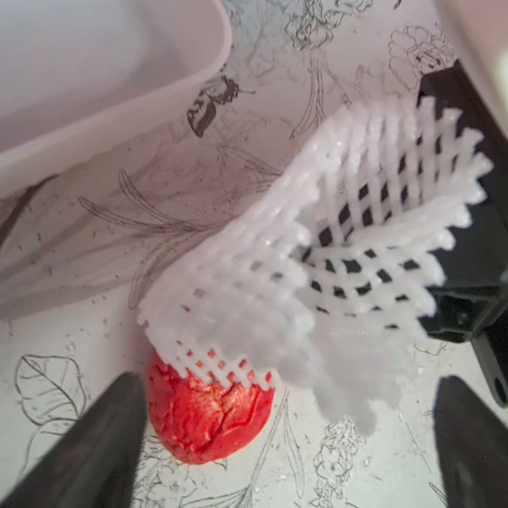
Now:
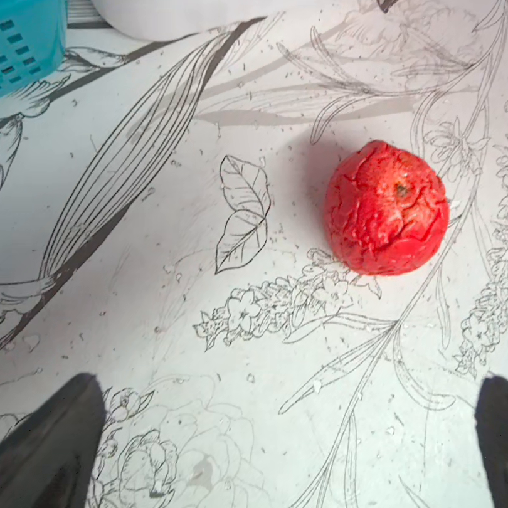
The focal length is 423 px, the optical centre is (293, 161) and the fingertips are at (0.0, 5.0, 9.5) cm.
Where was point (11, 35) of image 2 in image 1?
out of view
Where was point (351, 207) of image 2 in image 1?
[166, 408]
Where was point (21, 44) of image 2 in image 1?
out of view
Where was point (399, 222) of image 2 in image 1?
[218, 414]
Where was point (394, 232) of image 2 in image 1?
[215, 427]
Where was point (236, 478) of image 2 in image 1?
out of view
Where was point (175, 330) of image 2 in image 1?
out of view
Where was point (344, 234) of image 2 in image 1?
[164, 437]
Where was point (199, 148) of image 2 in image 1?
out of view
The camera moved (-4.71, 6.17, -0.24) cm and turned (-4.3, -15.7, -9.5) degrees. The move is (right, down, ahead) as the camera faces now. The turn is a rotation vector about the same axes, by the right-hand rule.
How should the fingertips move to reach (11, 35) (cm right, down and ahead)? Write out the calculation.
Match in image 1: out of view, so can't triangulate
Estimated depth ≈ 18.9 cm
Right of the camera ≈ -12.6 cm
Down from the camera ≈ -5.3 cm
Offset = (right, down, depth) - fingertips = (-12.6, -5.3, 18.9) - (0.0, 5.0, 9.5) = (-12.6, -10.3, 9.4) cm
Would the fingertips close on that exact spot? no
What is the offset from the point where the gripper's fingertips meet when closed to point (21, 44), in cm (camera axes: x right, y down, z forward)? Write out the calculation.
Match in image 1: out of view, so can't triangulate
Estimated depth ≈ 19.9 cm
Right of the camera ≈ -12.8 cm
Down from the camera ≈ -5.2 cm
Offset = (right, down, depth) - fingertips = (-12.8, -5.2, 19.9) - (0.0, 5.0, 9.5) = (-12.8, -10.2, 10.4) cm
Would the fingertips close on that exact spot? no
